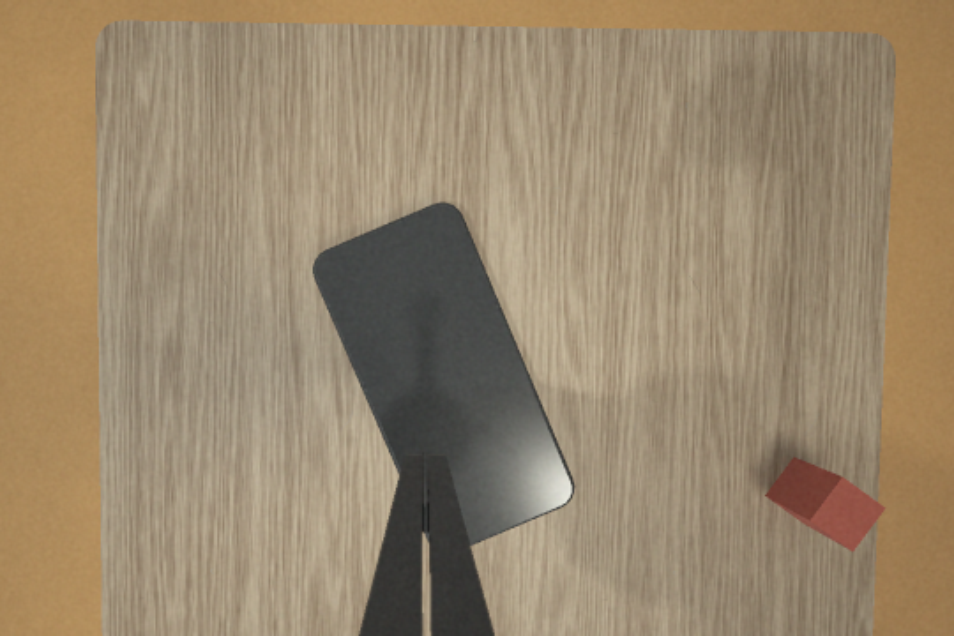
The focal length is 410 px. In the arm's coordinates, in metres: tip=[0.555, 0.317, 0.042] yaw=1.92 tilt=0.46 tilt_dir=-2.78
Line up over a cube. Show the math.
Cube: at (825, 502)
Going straight down, the gripper lands at: (425, 423)
Error right in the image ≈ 0.169 m
Error up in the image ≈ -0.032 m
Image right, in the arm's axes = (cos(yaw), sin(yaw)) = (cos(1.92), sin(1.92)) = (-0.342, 0.940)
Image up, in the arm's axes = (-sin(yaw), cos(yaw)) = (-0.940, -0.342)
Move = error right * image right + error up * image up = 0.169 * (-0.342, 0.940) + (-0.032) * (-0.940, -0.342) = (-0.028, 0.170) m
New position = tip + move = (0.555, 0.317) + (-0.028, 0.170) = (0.527, 0.487) m
Distance to move = sqrt((-0.028)^2 + 0.170^2) = 0.172 m
Lined up already (within 0.02 m)? 0.172 >= 0.02, so no
